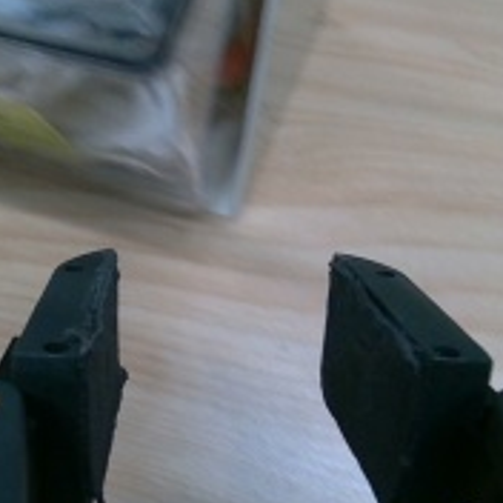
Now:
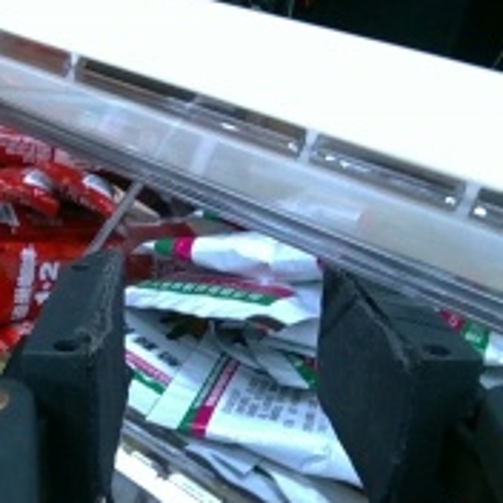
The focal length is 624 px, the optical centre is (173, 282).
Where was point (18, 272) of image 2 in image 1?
out of view
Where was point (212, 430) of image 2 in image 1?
out of view
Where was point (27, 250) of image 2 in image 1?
out of view
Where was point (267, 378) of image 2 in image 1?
out of view
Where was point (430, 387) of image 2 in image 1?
on the gripper
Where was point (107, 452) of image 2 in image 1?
on the gripper
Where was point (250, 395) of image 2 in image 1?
out of view
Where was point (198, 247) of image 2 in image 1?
out of view
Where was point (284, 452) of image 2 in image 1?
out of view
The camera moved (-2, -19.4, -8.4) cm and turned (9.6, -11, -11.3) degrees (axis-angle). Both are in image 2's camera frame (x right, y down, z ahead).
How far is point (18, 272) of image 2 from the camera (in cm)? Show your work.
In image 1: out of view, so can't triangulate
Depth by eye ~ 17.6 cm
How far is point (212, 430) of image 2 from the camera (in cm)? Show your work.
In image 1: out of view, so can't triangulate
Depth by eye ~ 15.1 cm
